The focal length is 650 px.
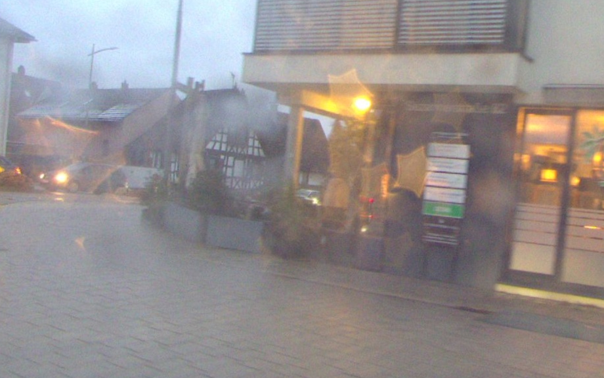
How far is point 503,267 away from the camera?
9.48m

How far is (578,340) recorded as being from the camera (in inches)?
244

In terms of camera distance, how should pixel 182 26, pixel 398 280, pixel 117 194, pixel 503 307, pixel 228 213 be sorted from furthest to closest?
pixel 117 194 > pixel 182 26 > pixel 228 213 > pixel 398 280 > pixel 503 307

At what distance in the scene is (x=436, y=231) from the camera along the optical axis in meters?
10.1

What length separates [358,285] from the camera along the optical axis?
9108mm

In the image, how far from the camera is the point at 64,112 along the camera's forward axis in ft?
231

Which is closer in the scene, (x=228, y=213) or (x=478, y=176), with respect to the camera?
(x=478, y=176)

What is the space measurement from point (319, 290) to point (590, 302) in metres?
3.85

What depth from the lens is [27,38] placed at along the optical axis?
1552 inches

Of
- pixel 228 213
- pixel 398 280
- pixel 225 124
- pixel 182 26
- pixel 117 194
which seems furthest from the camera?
pixel 225 124

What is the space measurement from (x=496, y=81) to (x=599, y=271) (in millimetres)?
3013

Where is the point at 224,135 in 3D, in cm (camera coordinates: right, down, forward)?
(-596, -407, 5382)

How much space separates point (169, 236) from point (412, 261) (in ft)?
17.1

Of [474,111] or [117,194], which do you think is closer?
[474,111]

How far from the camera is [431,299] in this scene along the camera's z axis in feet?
27.1

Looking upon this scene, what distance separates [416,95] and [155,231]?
6171 mm

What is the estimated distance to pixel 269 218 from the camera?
12.2 m

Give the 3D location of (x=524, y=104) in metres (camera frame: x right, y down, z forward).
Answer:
(3.30, -1.24, 9.32)

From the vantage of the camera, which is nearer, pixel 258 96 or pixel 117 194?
pixel 258 96

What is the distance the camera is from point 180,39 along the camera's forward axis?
1533 cm

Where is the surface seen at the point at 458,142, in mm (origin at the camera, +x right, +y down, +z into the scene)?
(2441, -705, 9908)

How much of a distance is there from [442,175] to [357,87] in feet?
6.55

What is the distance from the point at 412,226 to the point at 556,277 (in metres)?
2.42
